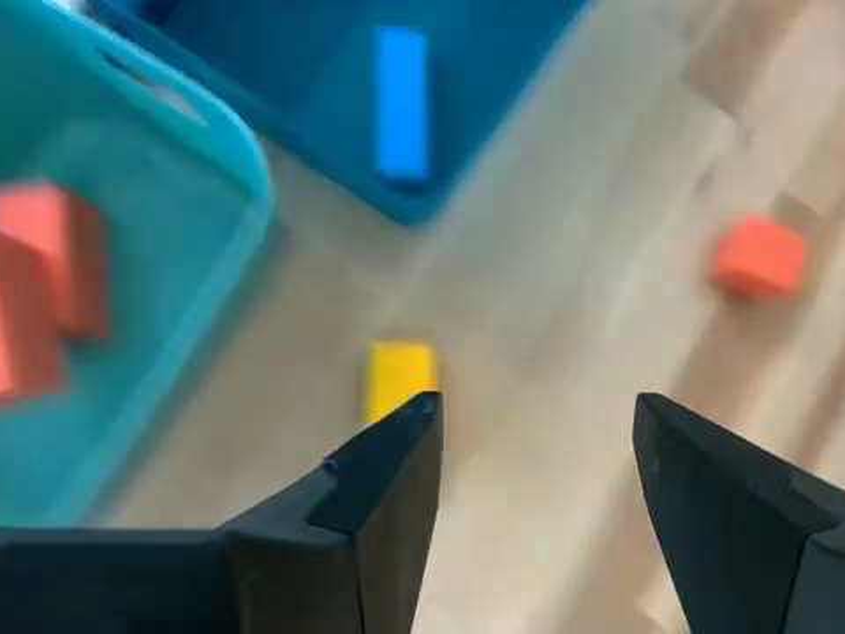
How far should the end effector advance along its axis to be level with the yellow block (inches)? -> 5.5 inches
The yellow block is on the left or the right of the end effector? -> left
